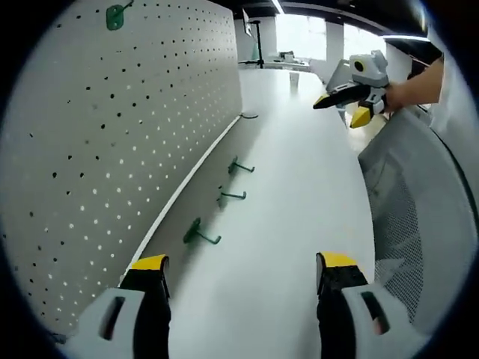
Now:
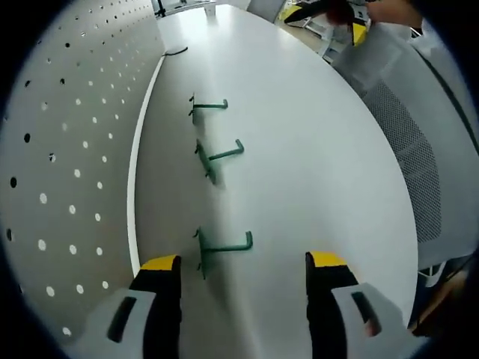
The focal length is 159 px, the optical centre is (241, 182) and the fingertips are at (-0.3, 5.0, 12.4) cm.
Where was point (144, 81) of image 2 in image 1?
[208, 138]
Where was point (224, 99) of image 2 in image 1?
[254, 166]
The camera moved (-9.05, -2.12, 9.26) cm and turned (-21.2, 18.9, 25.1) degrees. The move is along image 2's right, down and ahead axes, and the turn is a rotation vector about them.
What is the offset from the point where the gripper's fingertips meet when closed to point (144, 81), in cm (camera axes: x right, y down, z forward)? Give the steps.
Match in image 1: (208, 138)
Lens distortion: too large to triangulate
Depth ≈ 17.3 cm
Right of the camera ≈ -15.0 cm
Down from the camera ≈ -15.8 cm
From the fingertips = (right, down, depth) - fingertips = (-15.0, -15.8, 17.3) - (-0.3, 5.0, 12.4) = (-14.7, -20.8, 4.9) cm
Would closing now pinch that exact spot? no
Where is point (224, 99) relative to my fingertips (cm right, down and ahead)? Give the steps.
Match in image 1: (254, 166)
Lens distortion: small
With the camera's turn undone = (254, 166) rotated by (21.2, -18.9, -25.1) degrees = (176, 109)
Parallax in x = 176 - 224 = -48 px
Pixels from centre = 176 - 241 = -65 px
Depth = (focal length * move right - pixels from centre * move ahead) / parallax = (159 * (-9.05) - (-65) * 9.26) / (-48) = (-1438.95 - (-601.9)) / (-48) = -837.05 / (-48) = 17.4 cm
Right of the camera ≈ -2.1 cm
Down from the camera ≈ -10.2 cm
From the fingertips = (right, down, depth) - fingertips = (-2.1, -10.2, 17.4) - (-0.3, 5.0, 12.4) = (-1.8, -15.2, 5.0) cm
Would closing now pinch that exact spot? no
